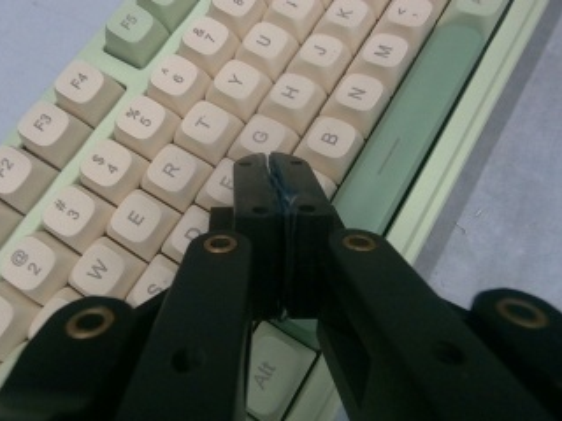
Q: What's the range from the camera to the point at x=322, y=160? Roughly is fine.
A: About 0.12 m.
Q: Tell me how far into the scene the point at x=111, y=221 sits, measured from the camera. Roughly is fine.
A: About 0.11 m.
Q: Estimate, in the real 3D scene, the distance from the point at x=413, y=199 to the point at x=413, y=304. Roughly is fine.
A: About 0.06 m.
